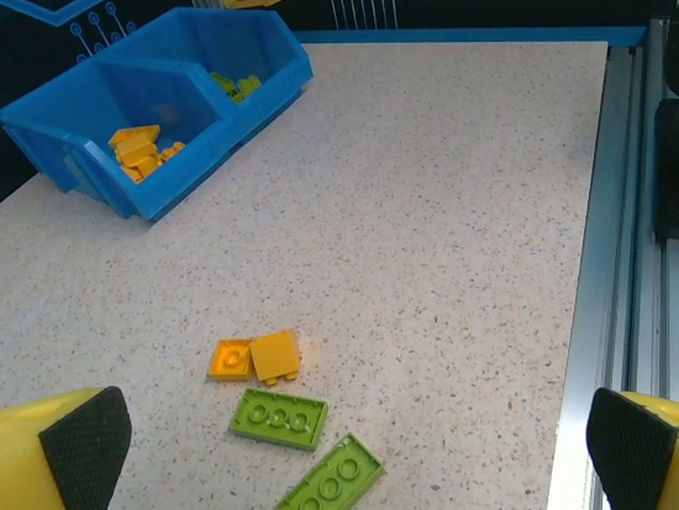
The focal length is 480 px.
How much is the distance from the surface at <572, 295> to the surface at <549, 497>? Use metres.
~0.150 metres
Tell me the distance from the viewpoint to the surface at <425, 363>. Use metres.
Somewhere near 0.355 metres.
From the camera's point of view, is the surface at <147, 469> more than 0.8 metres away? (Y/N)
N
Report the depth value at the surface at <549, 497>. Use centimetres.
Estimated at 28.0 centimetres.
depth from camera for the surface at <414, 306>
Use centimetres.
Somewhere near 39.1 centimetres.
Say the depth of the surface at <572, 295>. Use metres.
It's about 0.365 metres away.
